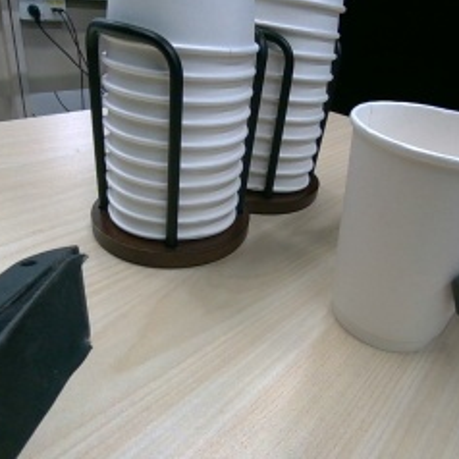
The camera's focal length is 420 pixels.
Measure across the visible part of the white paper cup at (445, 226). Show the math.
Real size ≈ 11.6 cm
Edge pixels: (434, 335), (458, 113)
Size in the image = sqrt((458 - 434)^2 + (335 - 113)^2) = 223 px
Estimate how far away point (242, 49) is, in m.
0.216
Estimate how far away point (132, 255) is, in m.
0.249
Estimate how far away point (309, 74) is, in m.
0.288
